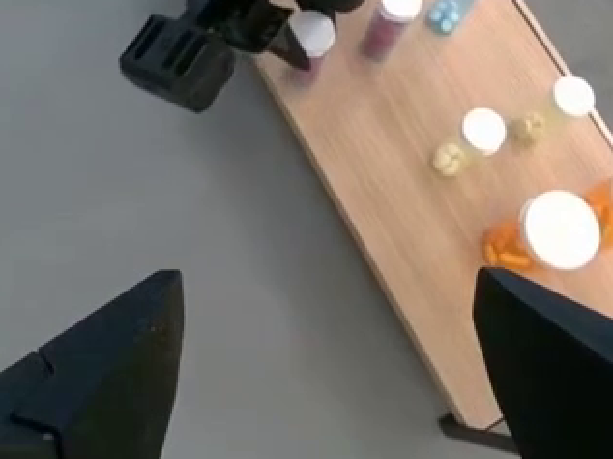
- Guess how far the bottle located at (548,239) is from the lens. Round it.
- 14 in.
